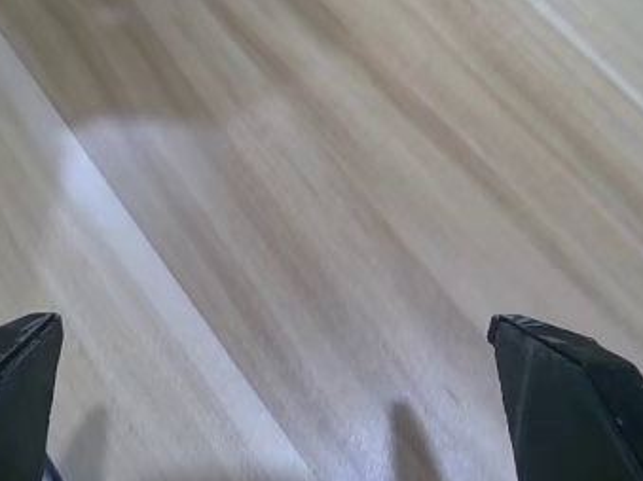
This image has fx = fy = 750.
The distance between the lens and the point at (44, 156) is 21.6 centimeters.
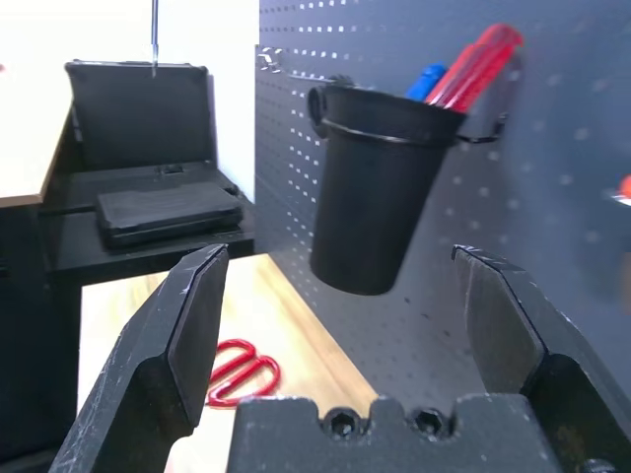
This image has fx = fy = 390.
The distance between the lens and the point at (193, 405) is 9.0 centimeters.
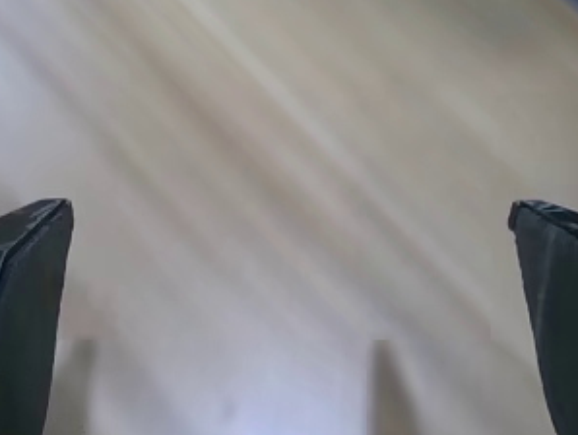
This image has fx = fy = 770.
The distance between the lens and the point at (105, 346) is 19.5 centimeters.
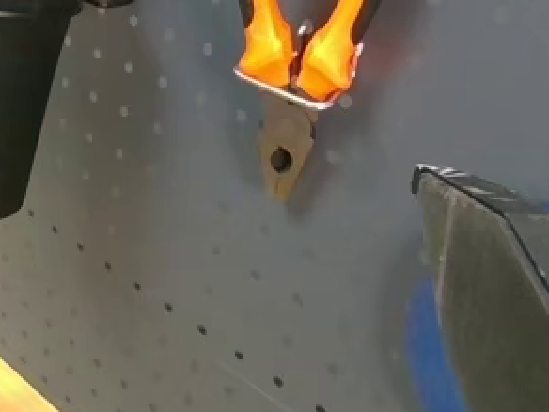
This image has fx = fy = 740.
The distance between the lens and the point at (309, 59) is 28.6 centimeters.
